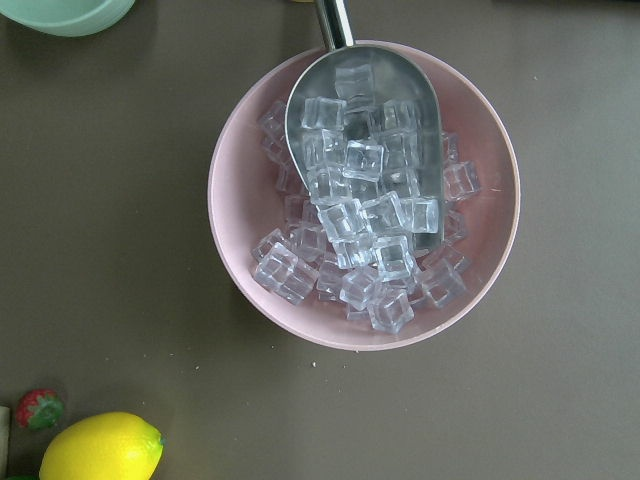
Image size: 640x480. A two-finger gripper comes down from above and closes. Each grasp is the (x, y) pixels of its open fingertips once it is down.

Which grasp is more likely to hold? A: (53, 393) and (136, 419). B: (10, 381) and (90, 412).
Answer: B

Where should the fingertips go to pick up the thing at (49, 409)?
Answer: [[34, 376], [61, 436]]

